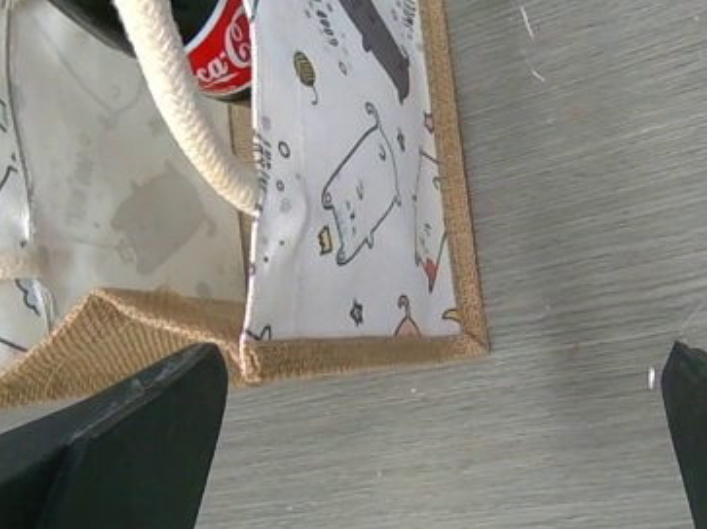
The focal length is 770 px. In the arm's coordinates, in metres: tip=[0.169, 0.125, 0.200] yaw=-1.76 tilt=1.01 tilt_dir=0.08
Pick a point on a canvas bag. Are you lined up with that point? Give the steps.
Canvas bag: at (353, 282)
Spot straight below the gripper: (625, 348)
Error right in the picture ~ -0.074 m
Error up in the picture ~ 0.024 m
Picture right, in the arm's axes = (cos(yaw), sin(yaw)) = (cos(-1.76), sin(-1.76)) = (-0.188, -0.982)
Picture up, in the arm's axes = (-sin(yaw), cos(yaw)) = (0.982, -0.188)
Move = error right * picture right + error up * picture up = -0.074 * (-0.188, -0.982) + 0.024 * (0.982, -0.188) = (0.037, 0.068) m
Goal = tip + move = (0.169, 0.125) + (0.037, 0.068) = (0.206, 0.193) m
Distance to move = sqrt(0.037**2 + 0.068**2) = 0.077 m
Lined up (within 0.02 m)? 0.077 >= 0.02, so no
